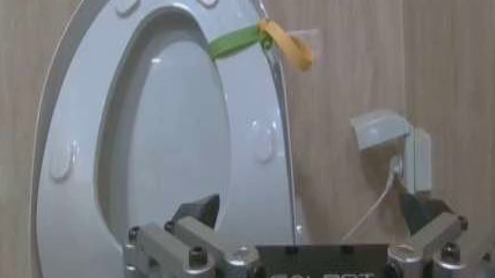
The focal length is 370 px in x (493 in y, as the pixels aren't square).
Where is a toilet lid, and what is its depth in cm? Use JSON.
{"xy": [150, 127], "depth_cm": 62.3}
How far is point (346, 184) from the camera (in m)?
0.93
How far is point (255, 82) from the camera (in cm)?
57.8
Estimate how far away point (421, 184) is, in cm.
80.2
